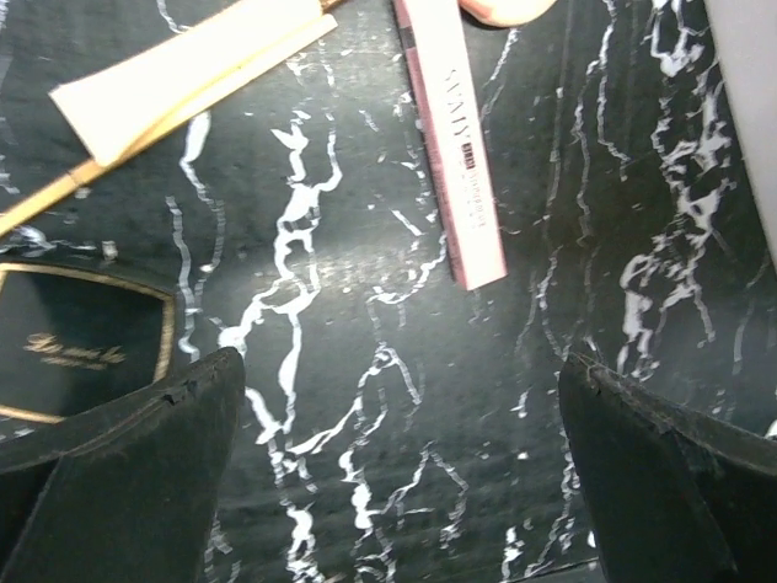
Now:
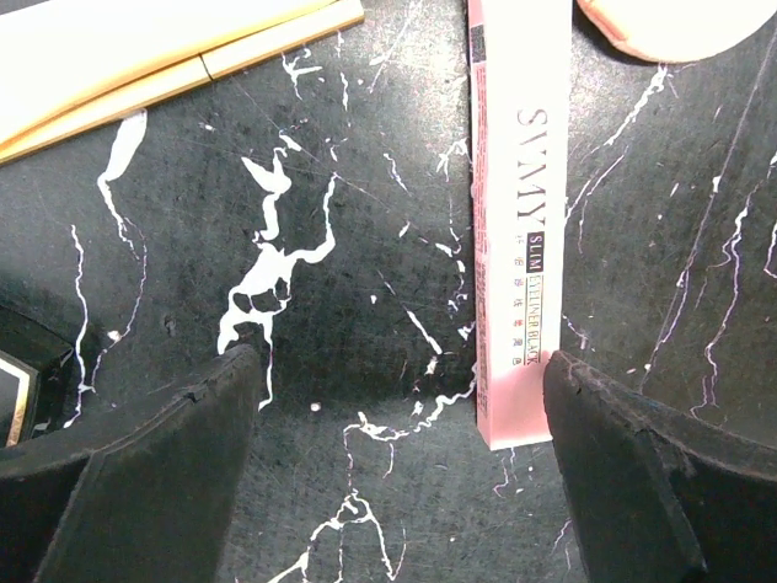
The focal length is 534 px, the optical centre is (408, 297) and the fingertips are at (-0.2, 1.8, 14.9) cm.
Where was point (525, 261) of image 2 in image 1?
[464, 162]
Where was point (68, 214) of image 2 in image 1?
[165, 190]
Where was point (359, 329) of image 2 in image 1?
[365, 229]
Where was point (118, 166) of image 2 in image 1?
[194, 151]
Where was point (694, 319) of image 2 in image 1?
[566, 180]
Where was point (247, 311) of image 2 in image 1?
[292, 232]
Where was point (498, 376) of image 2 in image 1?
[463, 241]
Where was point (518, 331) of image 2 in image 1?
[470, 208]
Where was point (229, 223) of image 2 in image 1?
[271, 174]
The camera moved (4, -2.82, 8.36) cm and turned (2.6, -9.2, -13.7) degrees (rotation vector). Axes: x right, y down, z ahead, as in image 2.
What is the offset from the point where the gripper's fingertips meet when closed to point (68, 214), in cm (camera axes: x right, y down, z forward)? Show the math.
Match in image 1: (165, 190)
Lens distortion: small
Without the rotation = (165, 190) rotated by (-2.6, 9.2, 13.7) degrees = (290, 179)
Parallax in x = 290 − 68 = 222 px
Pixels from centre = 290 − 408 = -118 px
Depth = (focal length × move right − pixels from centre × move ahead) ÷ parallax = (534 × 4 − (-118) × 8.36) ÷ 222 = (2136 − (-986.48)) ÷ 222 = 3122.48 ÷ 222 = 14.1 cm
Right of the camera = (x − centre x) × depth ÷ focal length = (68 − 408) × 14.1 ÷ 534 = -9.0 cm
Down from the camera = (y − centre y) × depth ÷ focal length = (214 − 297) × 14.1 ÷ 534 = -2.2 cm
Offset = (right, down, depth) − fingertips = (-9.0, -2.2, 14.1) − (-0.2, 1.8, 14.9) = (-8.8, -4.0, -0.8) cm
Between the fingers? no
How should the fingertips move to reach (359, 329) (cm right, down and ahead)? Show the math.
Match in image 1: (365, 229)
Lens distortion: small
Without the rotation = (365, 229) rotated by (-2.6, 9.2, 13.7) degrees = (465, 255)
Parallax in x = 465 − 359 = 106 px
Pixels from centre = 465 − 408 = 57 px
Depth = (focal length × move right − pixels from centre × move ahead) ÷ parallax = (534 × 4 − 57 × 8.36) ÷ 106 = (2136 − 476.52) ÷ 106 = 1659.48 ÷ 106 = 15.7 cm
Right of the camera = (x − centre x) × depth ÷ focal length = (359 − 408) × 15.7 ÷ 534 = -1.4 cm
Down from the camera = (y − centre y) × depth ÷ focal length = (329 − 297) × 15.7 ÷ 534 = 0.9 cm
Offset = (right, down, depth) − fingertips = (-1.4, 0.9, 15.7) − (-0.2, 1.8, 14.9) = (-1.2, -0.9, 0.8) cm
Between the fingers? maybe
